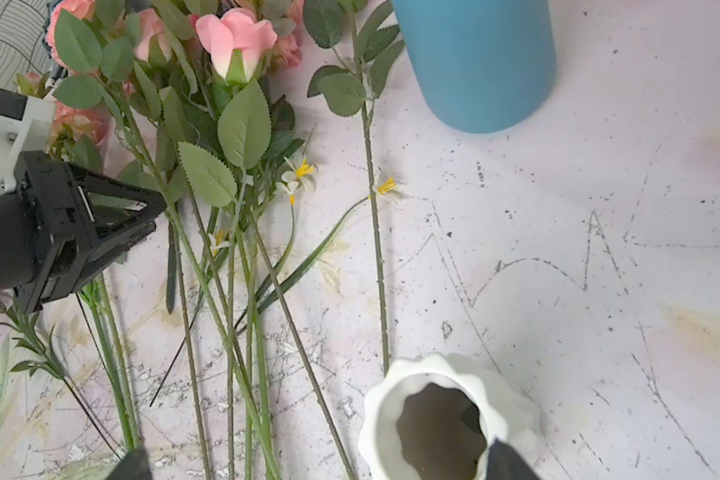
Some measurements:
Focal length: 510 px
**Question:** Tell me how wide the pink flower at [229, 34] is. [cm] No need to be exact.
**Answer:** Somewhere near 5 centimeters.

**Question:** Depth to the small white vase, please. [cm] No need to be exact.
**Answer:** Approximately 18 centimeters.

